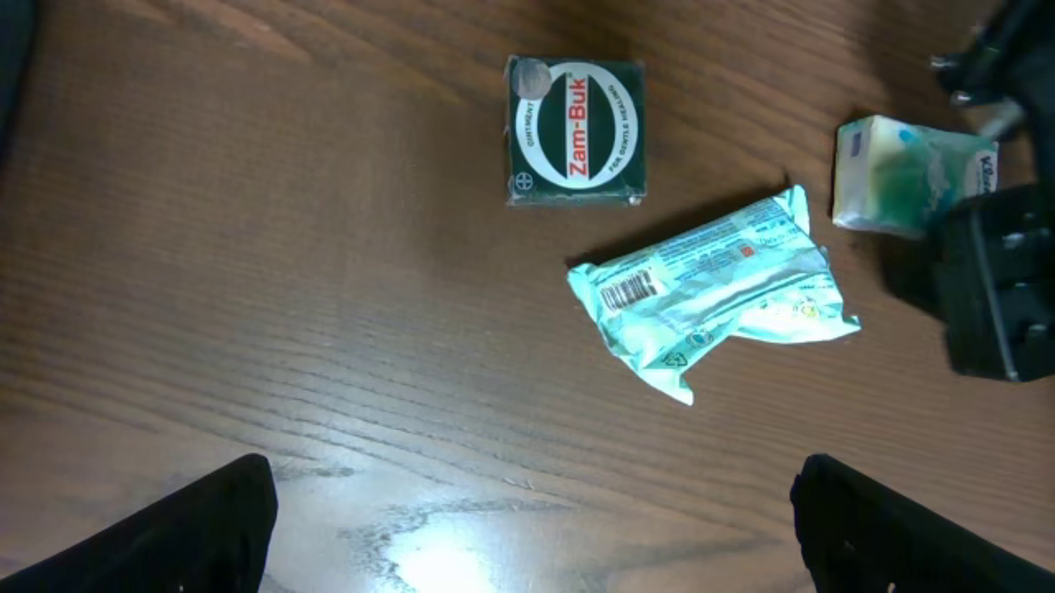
If the left and right halves of the photo were swapped, would the teal packet seen at (734, 279) end up in the right half? -> no
To get the teal packet seen at (734, 279) more centred, should the arm rotate the camera a bit left? -> no
